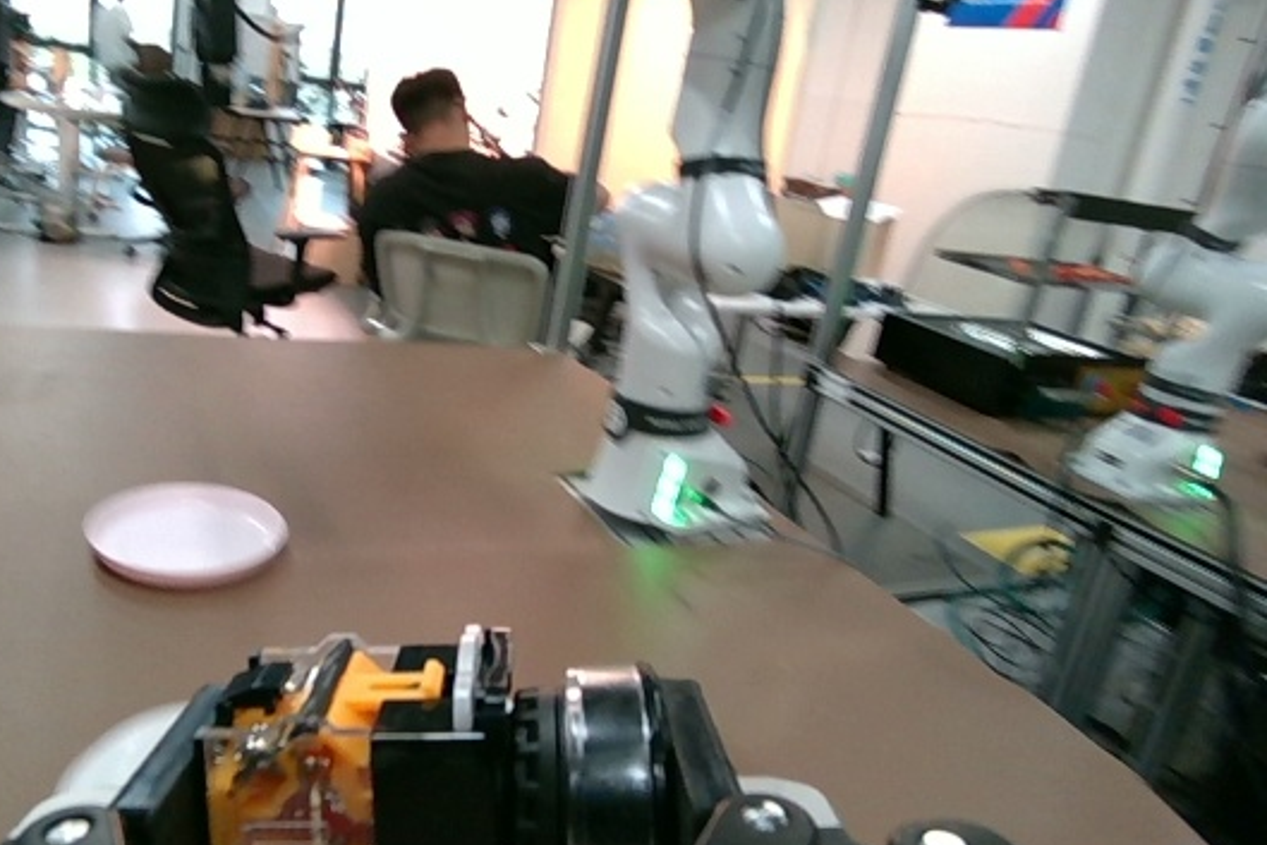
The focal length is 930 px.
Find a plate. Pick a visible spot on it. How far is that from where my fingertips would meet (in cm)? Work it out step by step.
Where the fingertips would meet: at (449, 720), depth ≈ 16.4 cm
Plate: at (178, 537), depth ≈ 90.2 cm
Ahead = object depth - fingertip depth = 90.2 - 16.4 = 73.8 cm
Right of the fingertips ≈ -31.1 cm
Down from the fingertips ≈ 10.2 cm
Straight-line distance = √(ahead² + right² + down²) = √(73.8² + (-31.1)² + 10.2²) = 80.7 cm
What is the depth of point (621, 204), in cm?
110.0
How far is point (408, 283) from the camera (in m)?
2.346
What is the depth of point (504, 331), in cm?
231.7
